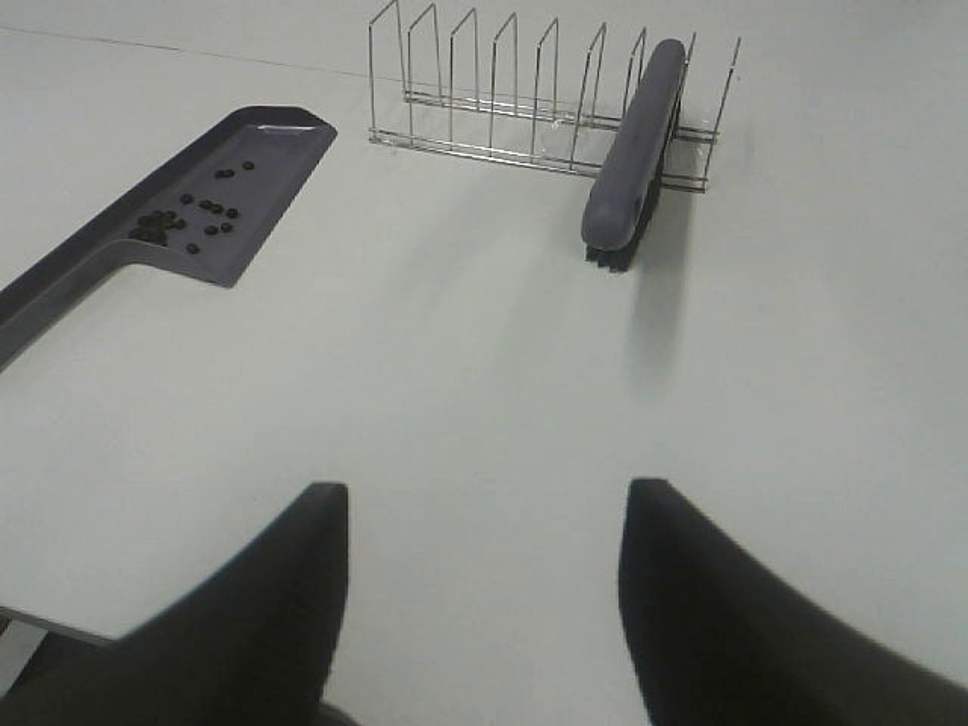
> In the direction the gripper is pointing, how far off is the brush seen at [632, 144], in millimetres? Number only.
363
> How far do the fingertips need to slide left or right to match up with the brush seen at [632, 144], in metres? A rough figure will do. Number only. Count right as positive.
+0.10
